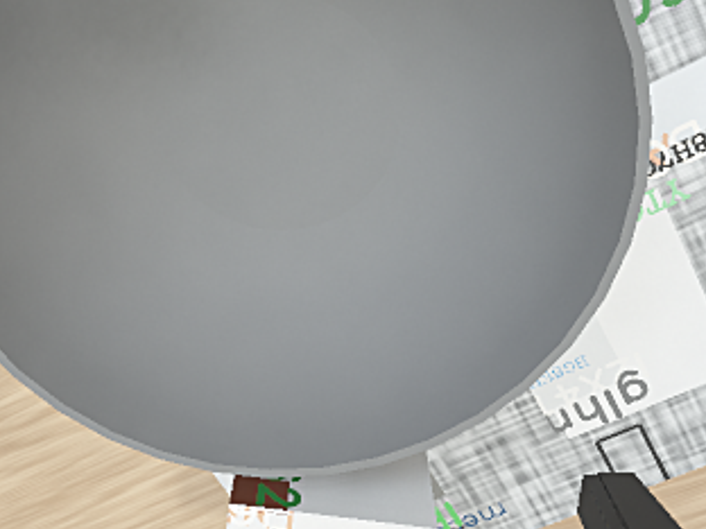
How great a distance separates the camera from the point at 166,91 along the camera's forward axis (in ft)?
0.78

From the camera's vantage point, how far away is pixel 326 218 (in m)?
0.26

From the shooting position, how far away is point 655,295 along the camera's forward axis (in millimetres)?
275

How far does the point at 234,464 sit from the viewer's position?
235mm

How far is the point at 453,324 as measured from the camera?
245 millimetres

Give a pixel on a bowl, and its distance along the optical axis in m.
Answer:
[268,116], 0.241 m

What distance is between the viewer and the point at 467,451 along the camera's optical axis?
0.30 metres

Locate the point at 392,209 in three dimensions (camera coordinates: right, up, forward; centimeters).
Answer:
(1.2, 1.8, 25.4)

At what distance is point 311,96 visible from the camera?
0.782 ft

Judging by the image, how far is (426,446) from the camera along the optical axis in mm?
232
